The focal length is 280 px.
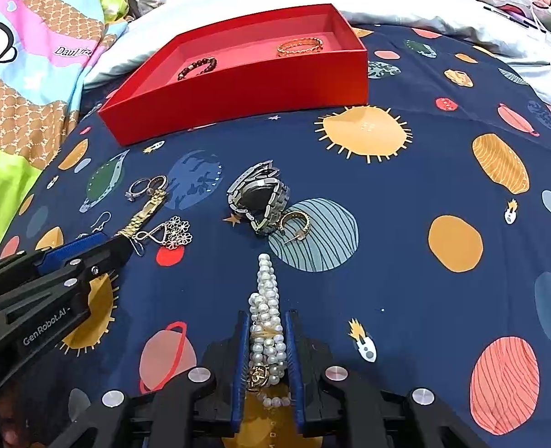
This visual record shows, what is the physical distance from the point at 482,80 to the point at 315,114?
0.728 feet

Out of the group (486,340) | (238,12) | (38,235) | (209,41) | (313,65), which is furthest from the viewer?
(238,12)

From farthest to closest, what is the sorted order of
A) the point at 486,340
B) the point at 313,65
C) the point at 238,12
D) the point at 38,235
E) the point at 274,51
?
the point at 238,12, the point at 274,51, the point at 38,235, the point at 313,65, the point at 486,340

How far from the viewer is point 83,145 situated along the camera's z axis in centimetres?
30.2

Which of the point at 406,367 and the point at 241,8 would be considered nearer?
the point at 406,367

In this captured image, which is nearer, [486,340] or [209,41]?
[486,340]

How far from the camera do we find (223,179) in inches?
7.59

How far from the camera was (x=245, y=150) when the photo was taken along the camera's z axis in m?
0.20

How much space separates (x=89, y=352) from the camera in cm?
13.4

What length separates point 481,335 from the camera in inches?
3.97

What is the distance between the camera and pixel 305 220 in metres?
0.16

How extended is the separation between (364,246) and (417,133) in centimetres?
10.6

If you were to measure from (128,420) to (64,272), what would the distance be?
8.3 cm

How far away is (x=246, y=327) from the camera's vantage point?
0.345 ft

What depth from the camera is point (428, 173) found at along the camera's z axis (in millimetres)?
161

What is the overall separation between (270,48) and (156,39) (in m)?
0.26

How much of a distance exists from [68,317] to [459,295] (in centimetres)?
17.9

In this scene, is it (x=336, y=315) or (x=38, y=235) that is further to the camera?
(x=38, y=235)

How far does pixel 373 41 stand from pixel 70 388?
0.47 meters

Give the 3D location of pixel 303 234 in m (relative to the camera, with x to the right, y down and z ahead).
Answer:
(0.015, 0.006, 0.154)

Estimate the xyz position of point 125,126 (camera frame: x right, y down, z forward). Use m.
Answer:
(-0.142, -0.097, 0.233)

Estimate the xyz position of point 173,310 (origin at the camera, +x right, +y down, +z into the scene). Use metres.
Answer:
(-0.056, 0.047, 0.142)

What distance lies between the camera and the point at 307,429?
61mm
